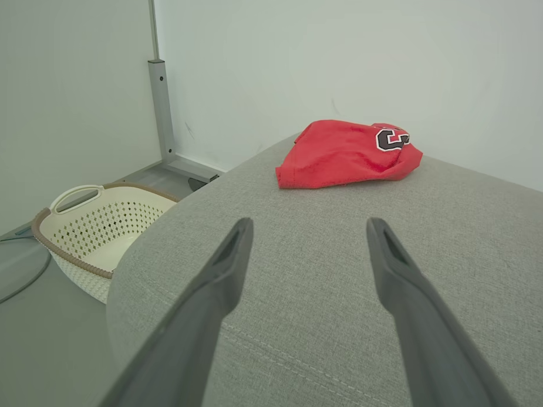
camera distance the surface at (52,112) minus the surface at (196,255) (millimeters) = 358
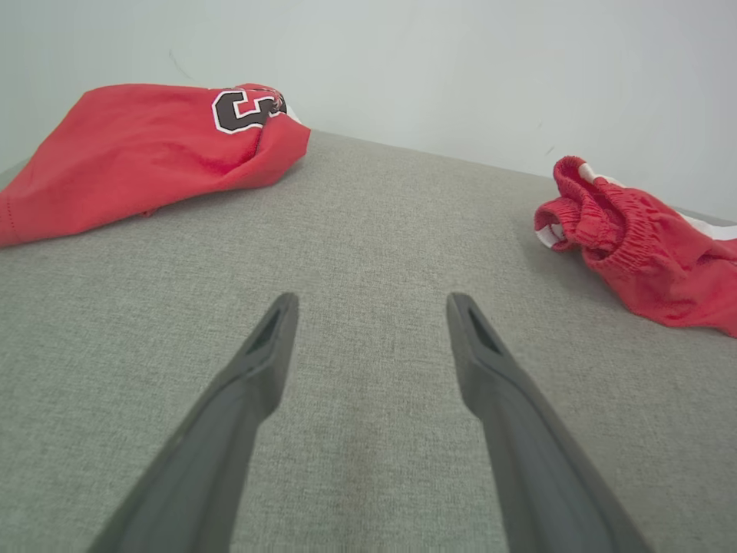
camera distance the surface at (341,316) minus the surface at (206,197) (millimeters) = -58
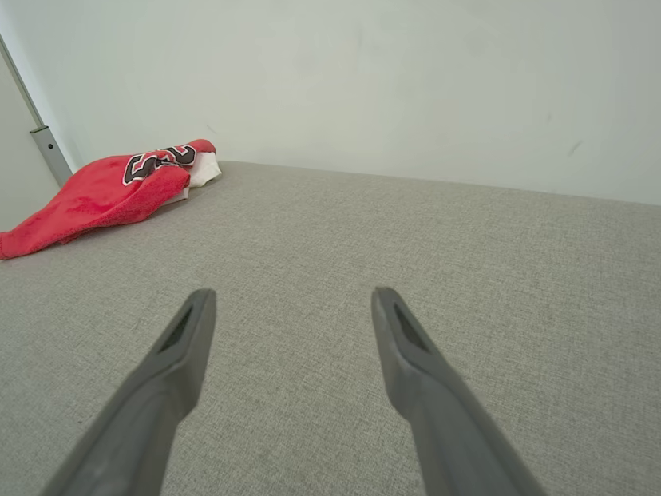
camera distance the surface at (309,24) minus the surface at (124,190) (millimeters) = 122
